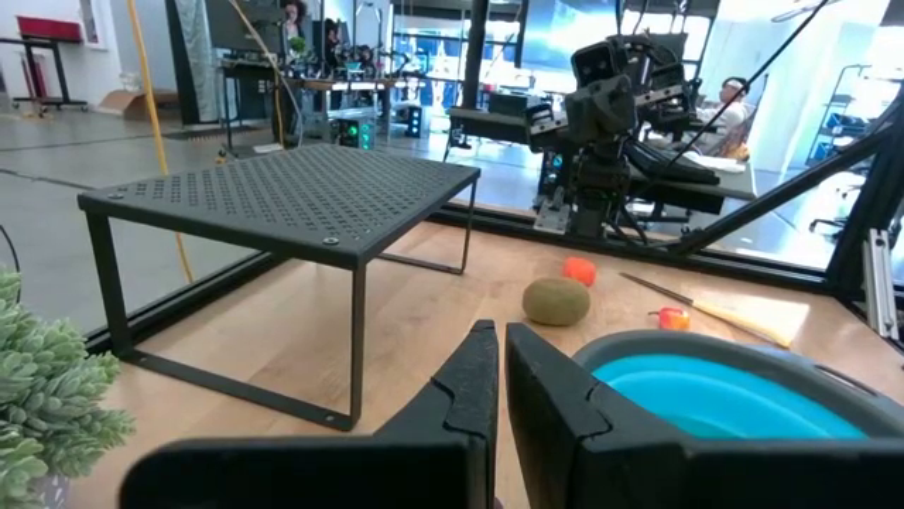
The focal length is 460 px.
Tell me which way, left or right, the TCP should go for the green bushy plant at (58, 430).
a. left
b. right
a
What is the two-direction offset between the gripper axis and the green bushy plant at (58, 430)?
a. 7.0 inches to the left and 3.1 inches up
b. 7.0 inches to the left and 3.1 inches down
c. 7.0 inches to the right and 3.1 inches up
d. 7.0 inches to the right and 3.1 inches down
b
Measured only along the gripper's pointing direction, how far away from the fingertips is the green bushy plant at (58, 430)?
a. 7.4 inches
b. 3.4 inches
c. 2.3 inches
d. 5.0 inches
c
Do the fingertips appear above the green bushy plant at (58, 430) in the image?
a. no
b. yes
b
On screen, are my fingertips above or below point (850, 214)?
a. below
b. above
a
